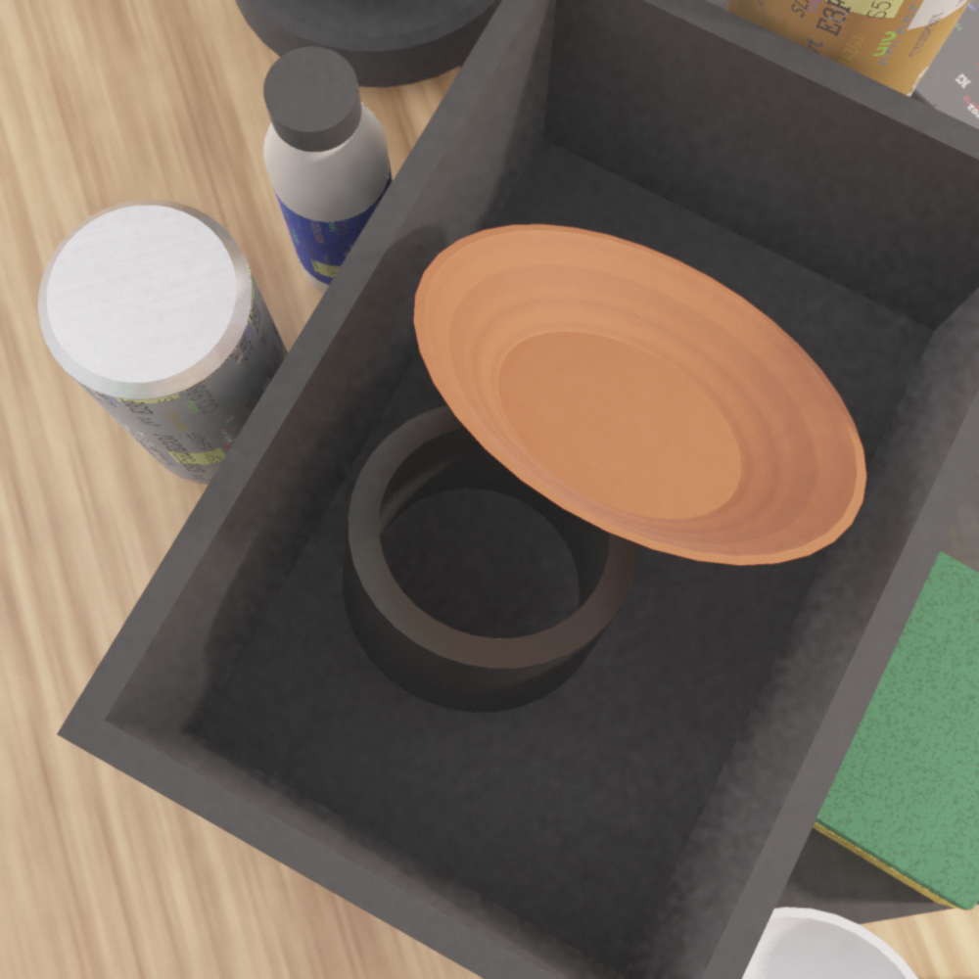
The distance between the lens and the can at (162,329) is 37.8 centimetres.
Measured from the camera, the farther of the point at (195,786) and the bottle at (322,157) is the bottle at (322,157).
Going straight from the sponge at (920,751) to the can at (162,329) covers 29.8 centimetres.
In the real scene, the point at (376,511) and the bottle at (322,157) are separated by 11.7 centimetres, point to point.
